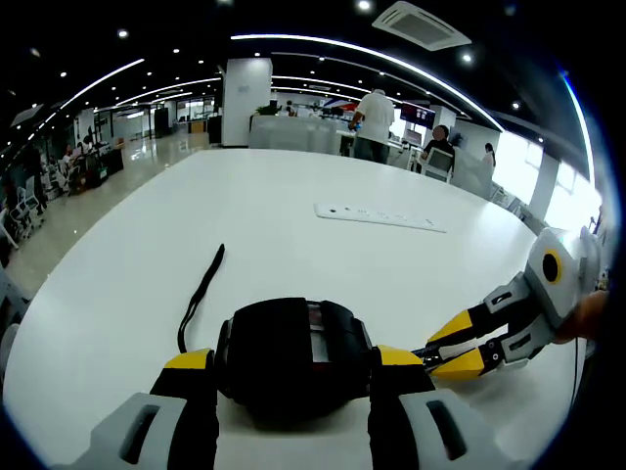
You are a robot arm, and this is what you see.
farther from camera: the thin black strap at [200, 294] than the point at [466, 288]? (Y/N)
N.
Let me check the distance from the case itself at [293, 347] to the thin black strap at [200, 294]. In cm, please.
Around 14.6 cm.
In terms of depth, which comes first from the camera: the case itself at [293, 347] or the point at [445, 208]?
That's the case itself at [293, 347].
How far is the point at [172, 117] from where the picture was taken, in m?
The camera is 4.284 m from the point at [172, 117].
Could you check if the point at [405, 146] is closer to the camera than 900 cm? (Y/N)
Y.
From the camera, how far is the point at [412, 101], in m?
Its depth is about 4.607 m.
